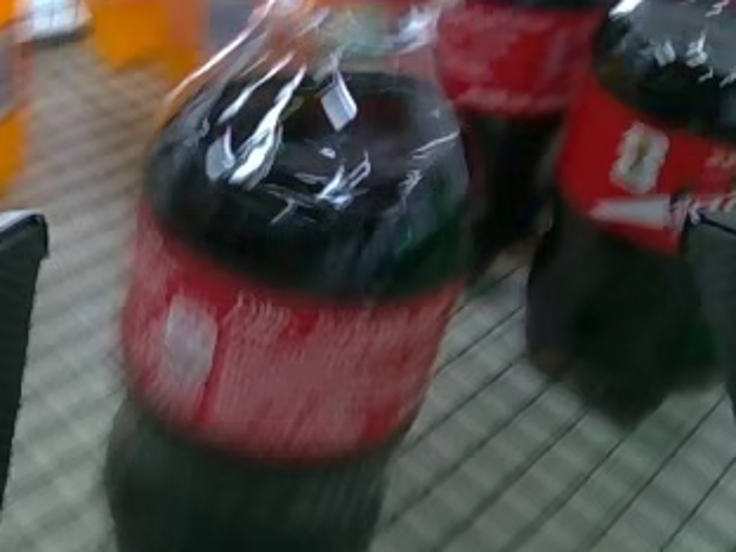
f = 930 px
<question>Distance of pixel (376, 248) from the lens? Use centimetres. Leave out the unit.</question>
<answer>15.8</answer>
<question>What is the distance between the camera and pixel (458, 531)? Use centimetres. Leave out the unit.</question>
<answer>24.4</answer>
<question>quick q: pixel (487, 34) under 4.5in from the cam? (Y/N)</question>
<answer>N.</answer>
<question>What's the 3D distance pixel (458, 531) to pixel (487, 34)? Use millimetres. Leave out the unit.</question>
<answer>131</answer>
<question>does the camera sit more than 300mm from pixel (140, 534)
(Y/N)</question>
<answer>N.</answer>
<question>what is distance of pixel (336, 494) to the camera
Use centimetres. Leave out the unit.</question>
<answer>19.6</answer>
